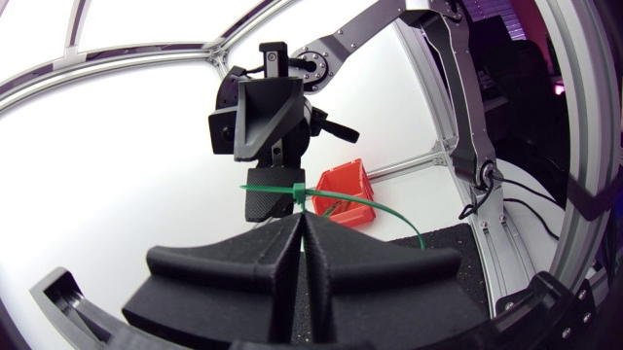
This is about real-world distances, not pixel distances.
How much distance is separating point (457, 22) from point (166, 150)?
801 mm

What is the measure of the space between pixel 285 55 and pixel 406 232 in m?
0.458

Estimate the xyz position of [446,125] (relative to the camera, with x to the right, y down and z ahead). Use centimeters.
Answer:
(47.2, -10.7, 60.9)

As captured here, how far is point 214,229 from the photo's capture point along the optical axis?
27.00 inches

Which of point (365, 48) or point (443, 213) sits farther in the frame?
point (365, 48)

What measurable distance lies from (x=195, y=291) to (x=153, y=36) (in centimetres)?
78.7

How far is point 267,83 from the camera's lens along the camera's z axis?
5.97 inches

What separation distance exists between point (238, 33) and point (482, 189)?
3.161 ft

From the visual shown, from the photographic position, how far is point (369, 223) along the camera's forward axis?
562 millimetres

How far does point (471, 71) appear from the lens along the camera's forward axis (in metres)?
0.246

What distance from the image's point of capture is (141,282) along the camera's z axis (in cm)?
41.0

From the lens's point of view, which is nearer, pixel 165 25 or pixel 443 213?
pixel 443 213

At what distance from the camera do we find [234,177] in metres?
0.834

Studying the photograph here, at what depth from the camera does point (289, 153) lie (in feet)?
0.609

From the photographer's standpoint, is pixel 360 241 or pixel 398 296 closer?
pixel 398 296

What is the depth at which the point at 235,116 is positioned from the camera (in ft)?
0.654

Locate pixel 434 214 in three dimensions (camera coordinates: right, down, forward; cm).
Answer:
(31.8, 13.4, 45.1)
